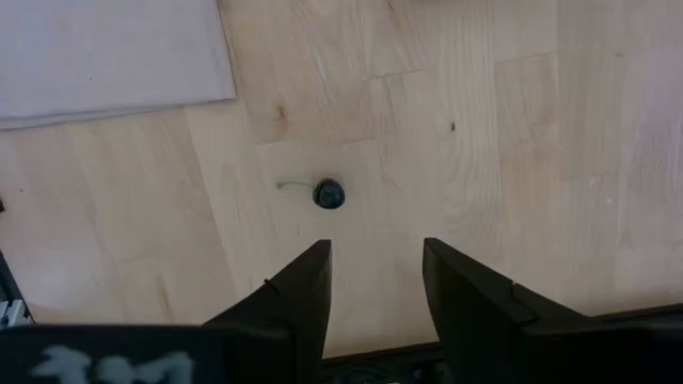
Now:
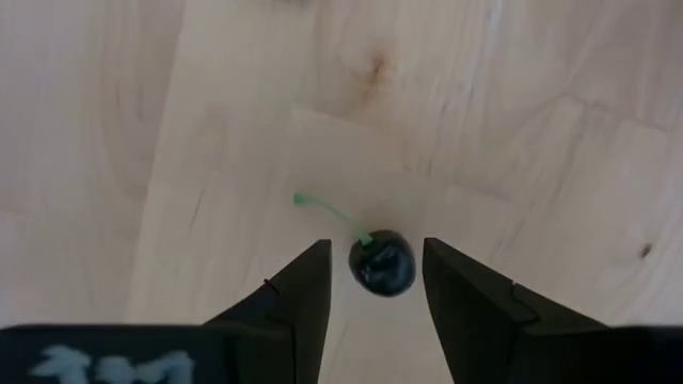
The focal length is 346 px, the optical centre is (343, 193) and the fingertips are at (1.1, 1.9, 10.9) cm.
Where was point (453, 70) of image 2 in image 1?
[313, 94]
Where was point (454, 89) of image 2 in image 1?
[319, 101]
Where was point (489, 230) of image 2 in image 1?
[372, 156]
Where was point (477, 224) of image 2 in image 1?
[365, 155]
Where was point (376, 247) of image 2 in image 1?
[319, 188]
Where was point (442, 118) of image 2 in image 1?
[321, 117]
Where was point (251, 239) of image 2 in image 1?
[268, 215]
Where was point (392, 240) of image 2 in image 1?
[325, 182]
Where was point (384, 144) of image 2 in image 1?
[303, 141]
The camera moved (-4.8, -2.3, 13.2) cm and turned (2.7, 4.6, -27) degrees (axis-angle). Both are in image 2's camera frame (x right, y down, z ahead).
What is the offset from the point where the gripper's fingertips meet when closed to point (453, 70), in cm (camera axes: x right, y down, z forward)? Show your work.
Same point in image 1: (313, 94)
Lens distortion: small
With the camera's turn undone = (313, 94) rotated by (-2.7, -4.6, 27) degrees = (331, 101)
Shift in x = 331 - 453 = -122 px
Pixels from centre = 331 - 343 = -12 px
Depth = (focal length * move right - pixels from centre * move ahead) / shift = (346 * (-4.8) - (-12) * 13.2) / (-122) = (-1660.8 - (-158.4)) / (-122) = -1502.4 / (-122) = 12.3 cm
Right of the camera = (x - centre x) * depth / focal length = (453 - 343) * 12.3 / 346 = 3.9 cm
Down from the camera = (y - centre y) * depth / focal length = (70 - 193) * 12.3 / 346 = -4.4 cm
Offset = (right, down, depth) - fingertips = (3.9, -4.4, 12.3) - (1.1, 1.9, 10.9) = (2.8, -6.3, 1.4) cm
Between the fingers? no
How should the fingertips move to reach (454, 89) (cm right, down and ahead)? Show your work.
Same point in image 1: (319, 101)
Lens distortion: small
With the camera's turn undone = (319, 101) rotated by (-2.7, -4.6, 27) degrees = (333, 110)
Shift in x = 333 - 454 = -121 px
Pixels from centre = 333 - 343 = -10 px
Depth = (focal length * move right - pixels from centre * move ahead) / shift = (346 * (-4.8) - (-10) * 13.2) / (-121) = (-1660.8 - (-132)) / (-121) = -1528.8 / (-121) = 12.6 cm
Right of the camera = (x - centre x) * depth / focal length = (454 - 343) * 12.6 / 346 = 4.0 cm
Down from the camera = (y - centre y) * depth / focal length = (89 - 193) * 12.6 / 346 = -3.8 cm
Offset = (right, down, depth) - fingertips = (4.0, -3.8, 12.6) - (1.1, 1.9, 10.9) = (2.9, -5.7, 1.7) cm
Between the fingers? no
